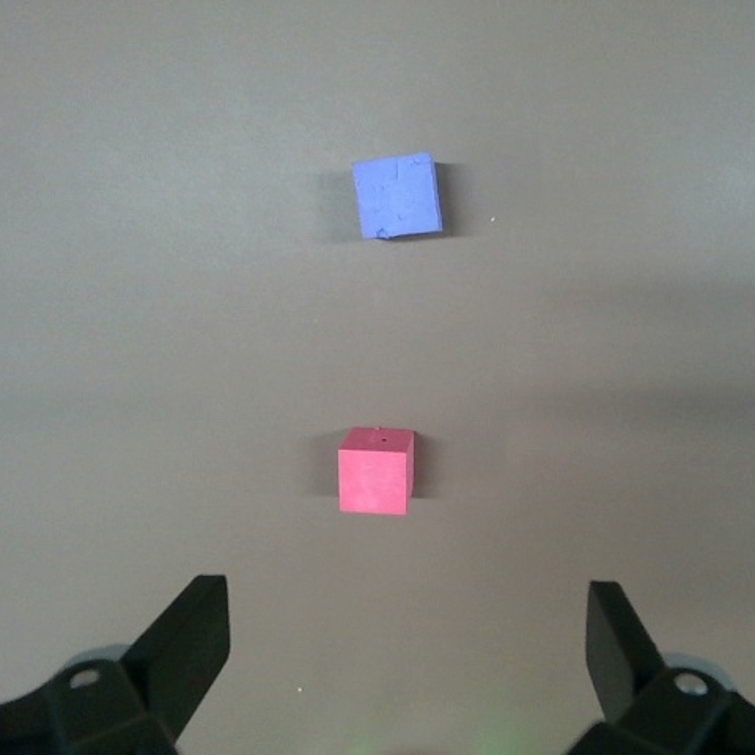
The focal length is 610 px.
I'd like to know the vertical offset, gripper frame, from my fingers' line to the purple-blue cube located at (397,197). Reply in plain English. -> About 18.0 cm up.
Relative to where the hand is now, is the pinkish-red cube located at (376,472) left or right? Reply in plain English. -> Left!
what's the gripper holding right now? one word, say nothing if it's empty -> Nothing
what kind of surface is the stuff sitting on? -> a plain grey, smooth surface
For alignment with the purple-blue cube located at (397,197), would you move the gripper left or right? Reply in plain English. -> Left, I think.
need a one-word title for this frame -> Cubes
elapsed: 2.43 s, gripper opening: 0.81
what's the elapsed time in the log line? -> 2.43 s
